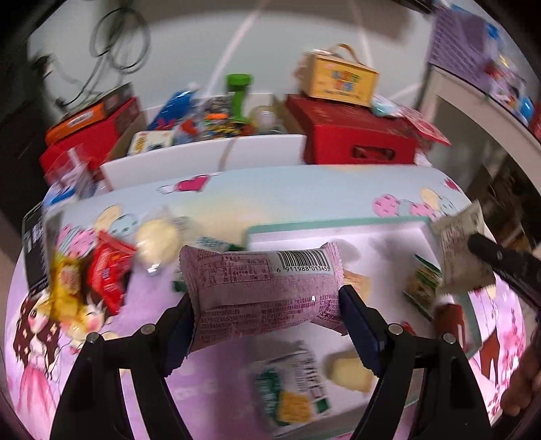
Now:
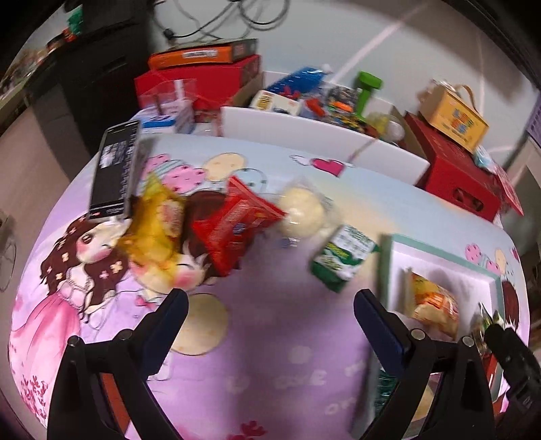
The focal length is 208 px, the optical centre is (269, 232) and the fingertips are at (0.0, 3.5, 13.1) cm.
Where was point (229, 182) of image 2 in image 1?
[98, 237]
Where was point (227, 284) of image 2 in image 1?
[120, 320]
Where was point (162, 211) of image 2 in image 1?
[61, 277]
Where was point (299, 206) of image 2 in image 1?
[150, 237]
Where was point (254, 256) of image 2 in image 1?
[134, 290]
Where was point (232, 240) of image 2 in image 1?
[105, 284]
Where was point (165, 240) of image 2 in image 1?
[69, 298]
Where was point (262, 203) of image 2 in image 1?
[120, 246]
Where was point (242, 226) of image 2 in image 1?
[108, 270]
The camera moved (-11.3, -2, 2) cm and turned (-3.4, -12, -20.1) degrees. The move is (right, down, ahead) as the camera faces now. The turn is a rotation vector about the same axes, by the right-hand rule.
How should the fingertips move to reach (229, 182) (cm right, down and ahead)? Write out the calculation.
Match in image 1: (98, 237)
Lens distortion: too large to triangulate
Depth by eye ~ 21.0 cm
Right of the camera ~ -4.2 cm
Down from the camera ~ -5.3 cm
Offset = (right, down, depth) - fingertips = (-4.2, -5.3, 21.0) - (0.0, 3.5, 13.1) = (-4.2, -8.8, 7.9) cm
If I closed now, would that point be between the fingertips? no
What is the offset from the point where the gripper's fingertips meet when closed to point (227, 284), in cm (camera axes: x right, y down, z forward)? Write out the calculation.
Match in image 1: (120, 320)
Lens distortion: too large to triangulate
Depth by eye ~ 19.7 cm
Right of the camera ~ -4.2 cm
Down from the camera ~ 5.0 cm
Offset = (right, down, depth) - fingertips = (-4.2, 5.0, 19.7) - (0.0, 3.5, 13.1) = (-4.2, 1.5, 6.6) cm
If I closed now, would that point be between the fingertips? no
